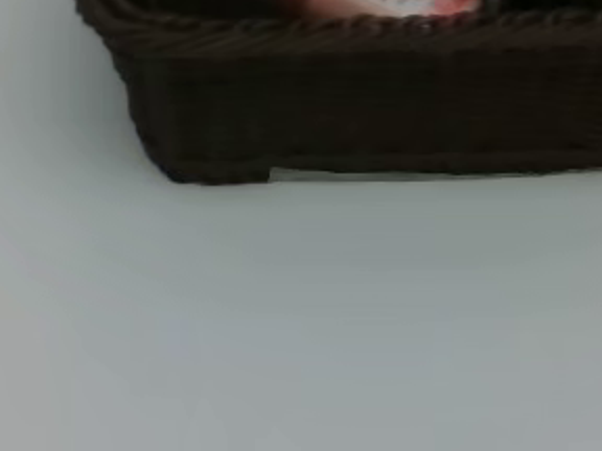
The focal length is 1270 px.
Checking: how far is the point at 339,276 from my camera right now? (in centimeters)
55.0 centimeters.
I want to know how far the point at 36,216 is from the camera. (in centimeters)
55.8 centimeters.
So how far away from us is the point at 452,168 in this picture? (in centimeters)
59.7 centimeters.
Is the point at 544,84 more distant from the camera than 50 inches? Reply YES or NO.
NO.
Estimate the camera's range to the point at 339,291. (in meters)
0.544 meters.
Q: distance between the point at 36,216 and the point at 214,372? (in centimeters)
11.5 centimeters.
